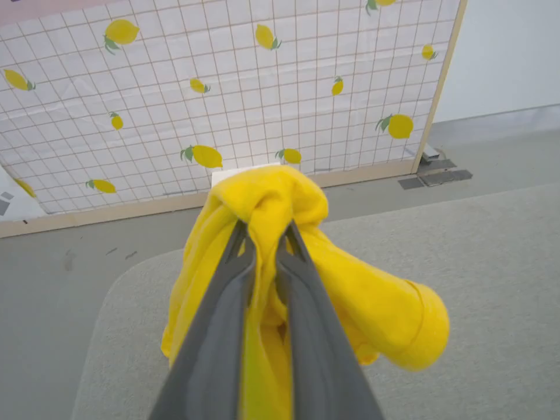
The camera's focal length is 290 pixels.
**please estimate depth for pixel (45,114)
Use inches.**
The range from the camera to pixel (45,114) is 25.2 inches.

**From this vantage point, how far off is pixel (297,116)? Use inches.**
The photo places pixel (297,116) at a depth of 30.7 inches.

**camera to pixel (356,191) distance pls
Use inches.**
The camera is separated from pixel (356,191) by 38.5 inches.

